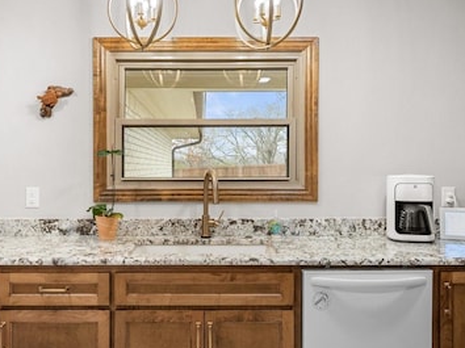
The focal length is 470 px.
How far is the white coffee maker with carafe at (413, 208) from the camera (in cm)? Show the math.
Endpoints: (410, 174), (410, 242)
Physical size ≈ 35.9 cm
Size in pixels = 242 - 174 = 68 px
Depth = focal length * physical size / size in pixels = 470 * 35.9 / 68 = 248.1 cm
